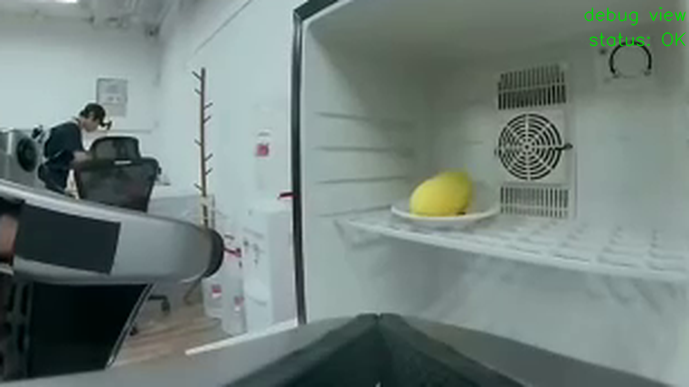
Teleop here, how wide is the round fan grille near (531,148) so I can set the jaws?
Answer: approx. 0.084 m
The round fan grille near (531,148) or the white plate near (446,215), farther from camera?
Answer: the round fan grille
